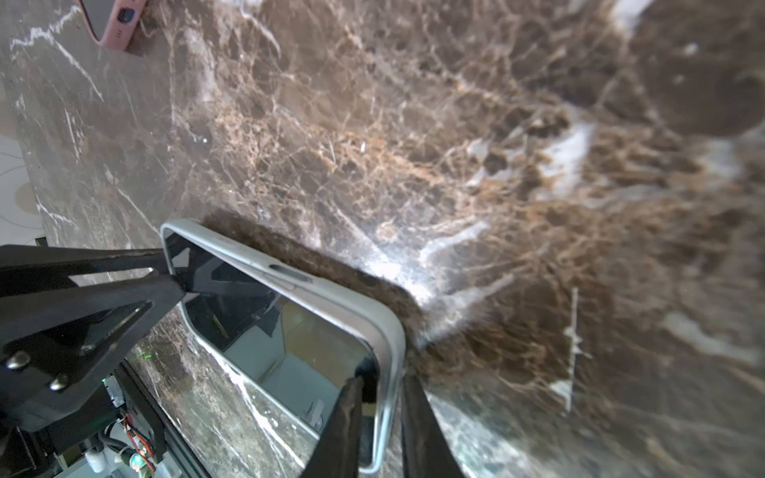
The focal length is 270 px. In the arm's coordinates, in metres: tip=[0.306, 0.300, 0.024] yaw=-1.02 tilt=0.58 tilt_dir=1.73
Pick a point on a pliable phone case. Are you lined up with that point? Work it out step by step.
Pliable phone case: at (389, 331)
Going straight down, the gripper lands at: (379, 389)
Gap right in the image ≈ 0.002 m
Gap up in the image ≈ 0.021 m
Image right, in the arm's axes = (cos(yaw), sin(yaw)) = (cos(-1.02), sin(-1.02)) = (0.523, -0.852)
Image up, in the arm's axes = (-sin(yaw), cos(yaw)) = (0.852, 0.523)
Move = gap right × image right + gap up × image up = 0.002 × (0.523, -0.852) + 0.021 × (0.852, 0.523) = (0.019, 0.009) m
New position = tip + move = (0.306, 0.300) + (0.019, 0.009) = (0.325, 0.309) m
Length of the move = √(0.019² + 0.009²) = 0.021 m
Lined up (within 0.02 m)? 0.021 ≥ 0.02, so no
